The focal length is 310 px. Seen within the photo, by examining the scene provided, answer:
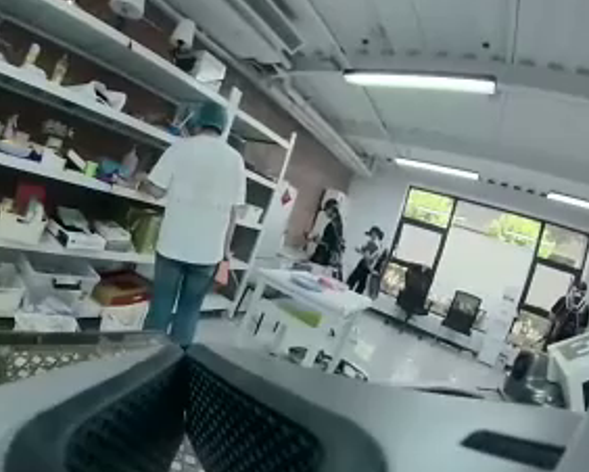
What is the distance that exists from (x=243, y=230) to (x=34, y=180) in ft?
6.689

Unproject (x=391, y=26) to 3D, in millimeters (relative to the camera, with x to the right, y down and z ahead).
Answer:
(902, -1655, 2365)

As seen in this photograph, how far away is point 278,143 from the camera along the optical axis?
2898 mm

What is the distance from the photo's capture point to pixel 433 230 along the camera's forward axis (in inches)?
247.42

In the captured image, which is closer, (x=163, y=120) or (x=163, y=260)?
(x=163, y=260)

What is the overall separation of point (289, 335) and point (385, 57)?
2.813 meters

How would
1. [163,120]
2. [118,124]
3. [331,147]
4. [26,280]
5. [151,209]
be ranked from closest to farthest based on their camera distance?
[26,280]
[118,124]
[151,209]
[163,120]
[331,147]

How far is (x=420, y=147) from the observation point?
14.895ft

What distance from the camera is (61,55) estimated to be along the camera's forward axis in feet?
4.866

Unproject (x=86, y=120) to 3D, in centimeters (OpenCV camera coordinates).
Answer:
(-144.3, -82.9, 181.0)

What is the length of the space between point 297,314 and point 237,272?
1374 millimetres

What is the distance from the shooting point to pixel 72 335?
2.385 ft

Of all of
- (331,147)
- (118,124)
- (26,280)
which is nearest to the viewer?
(26,280)

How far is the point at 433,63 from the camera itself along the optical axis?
8.568ft

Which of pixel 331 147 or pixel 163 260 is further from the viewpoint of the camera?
pixel 331 147

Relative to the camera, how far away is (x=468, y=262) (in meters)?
6.038

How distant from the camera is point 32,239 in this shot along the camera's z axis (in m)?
1.212

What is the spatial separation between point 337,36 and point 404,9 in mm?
768

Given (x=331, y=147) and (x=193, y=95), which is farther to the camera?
(x=331, y=147)

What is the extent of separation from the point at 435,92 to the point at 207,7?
8.305 feet

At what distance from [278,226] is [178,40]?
2.176 meters

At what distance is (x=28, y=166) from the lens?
3.716 feet

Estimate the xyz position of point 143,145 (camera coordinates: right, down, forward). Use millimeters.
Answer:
(-1223, -754, 2326)
